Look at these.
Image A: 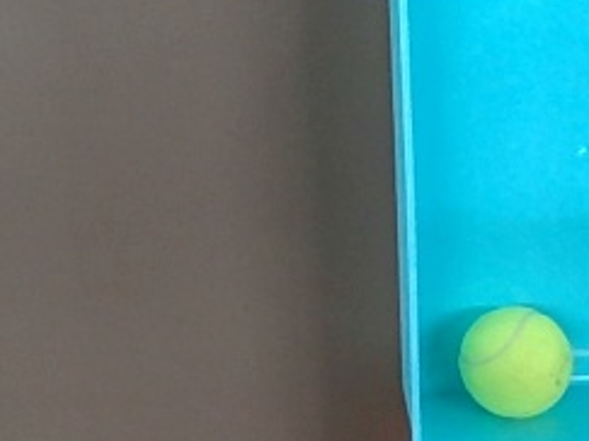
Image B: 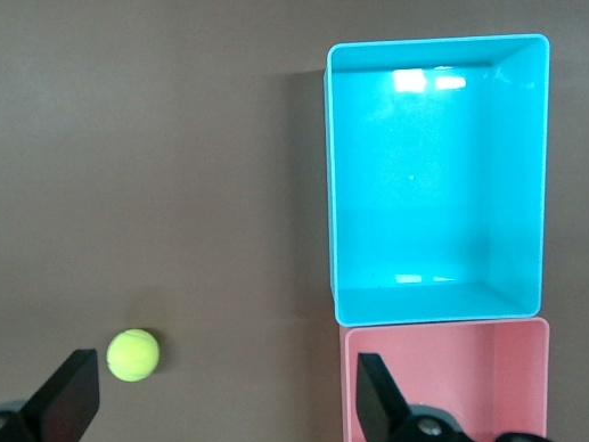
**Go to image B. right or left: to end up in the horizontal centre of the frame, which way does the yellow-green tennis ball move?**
right

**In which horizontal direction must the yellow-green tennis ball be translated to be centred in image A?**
left

